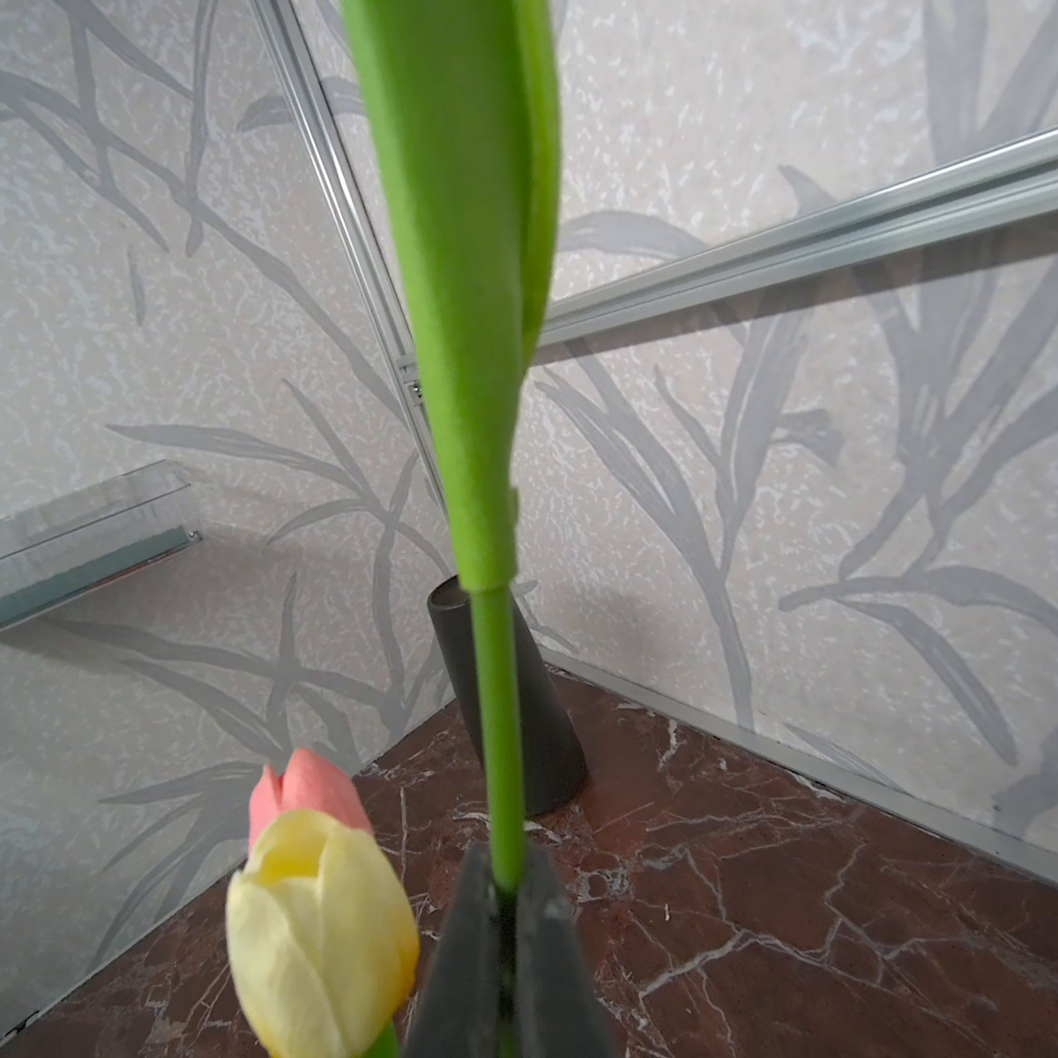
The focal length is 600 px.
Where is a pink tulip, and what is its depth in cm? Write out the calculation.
Pixel: (318, 787)
Edge pixels: (251, 800), (354, 789)
Apparent span = √((354 - 251)² + (800 - 789)²) = 104 px
Real span ≈ 2.6 cm
Distance = focal length × real span / apparent span = 600 × 2.6 / 104 = 15.0 cm
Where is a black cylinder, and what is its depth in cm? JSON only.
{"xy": [553, 758], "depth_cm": 55.0}
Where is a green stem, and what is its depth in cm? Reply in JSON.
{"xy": [488, 604], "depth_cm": 7.2}
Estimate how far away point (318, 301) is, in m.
0.730
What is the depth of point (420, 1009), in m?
0.064
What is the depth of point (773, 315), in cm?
39.8
